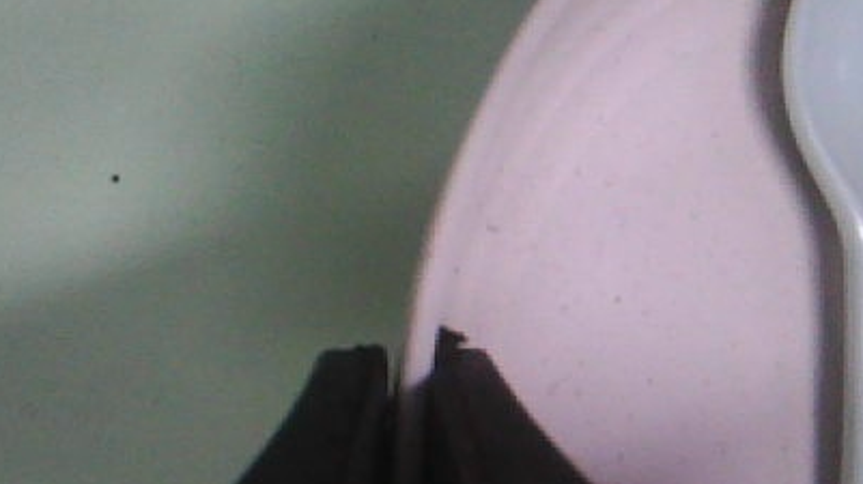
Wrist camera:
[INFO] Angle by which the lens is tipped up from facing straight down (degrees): 26
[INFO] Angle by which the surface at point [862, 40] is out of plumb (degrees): 69
